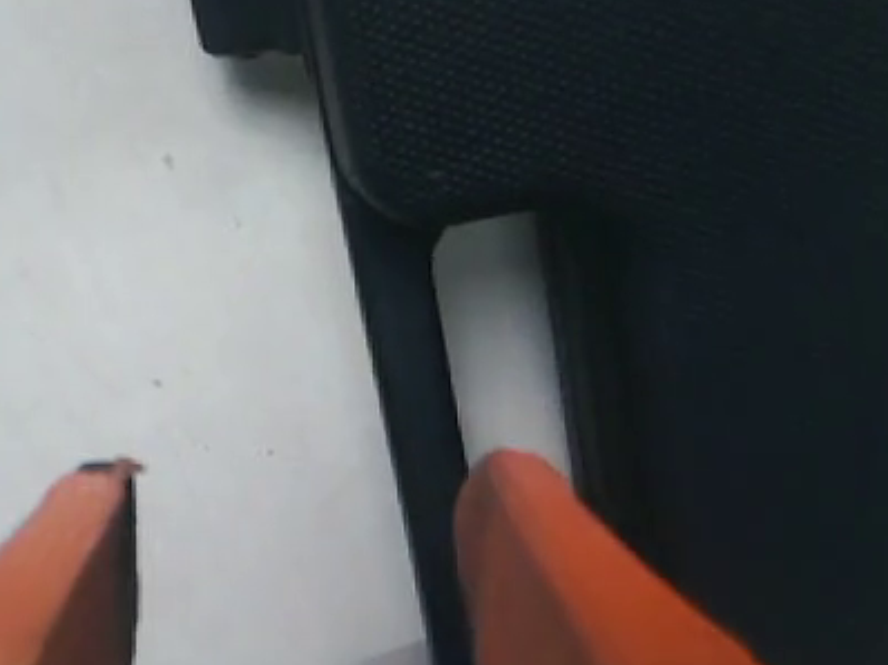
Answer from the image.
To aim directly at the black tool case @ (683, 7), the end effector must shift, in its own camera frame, up.
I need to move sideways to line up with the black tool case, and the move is 6 centimetres to the right.
